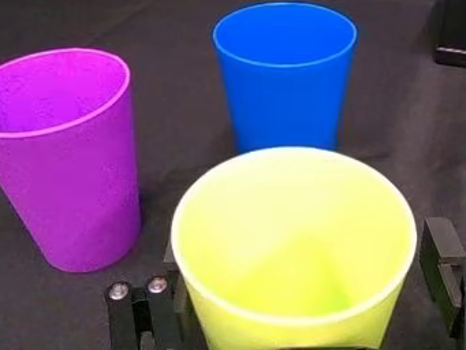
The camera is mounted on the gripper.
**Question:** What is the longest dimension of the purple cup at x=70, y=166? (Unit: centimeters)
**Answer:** 9.3cm, roughly.

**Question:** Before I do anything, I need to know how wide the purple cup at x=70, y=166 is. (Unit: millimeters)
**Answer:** Something like 54mm.

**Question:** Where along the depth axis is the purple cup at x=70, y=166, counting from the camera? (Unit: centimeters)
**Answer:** I'd say 19.1cm.

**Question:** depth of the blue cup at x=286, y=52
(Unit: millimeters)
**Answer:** I'd say 276mm.

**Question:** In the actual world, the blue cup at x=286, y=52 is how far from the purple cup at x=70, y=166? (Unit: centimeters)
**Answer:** My estimate is 12.5cm.

